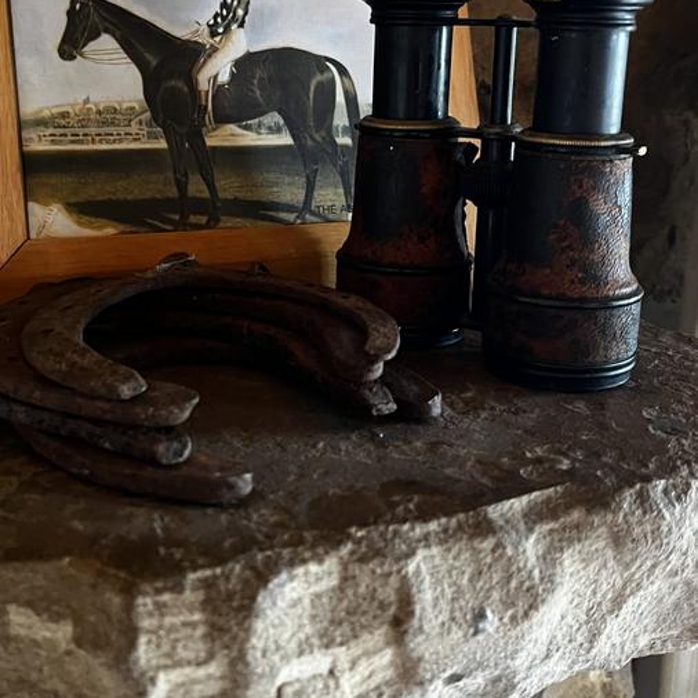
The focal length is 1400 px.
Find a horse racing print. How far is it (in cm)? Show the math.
Position in the image: (186, 75)
Endpoints: (15, 69), (369, 80)
Size in pixels = √((369 − 15)² + (80 − 69)²) = 354 px
Actual size ≈ 15.6 cm
Distance from the camera = focal length × actual size / size in pixels = 1400 × 15.6 / 354 = 61.7 cm
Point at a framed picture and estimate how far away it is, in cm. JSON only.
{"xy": [140, 51], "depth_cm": 61.1}
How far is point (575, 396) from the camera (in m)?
0.532
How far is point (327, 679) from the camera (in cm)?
43.5
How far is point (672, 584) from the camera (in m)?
0.490
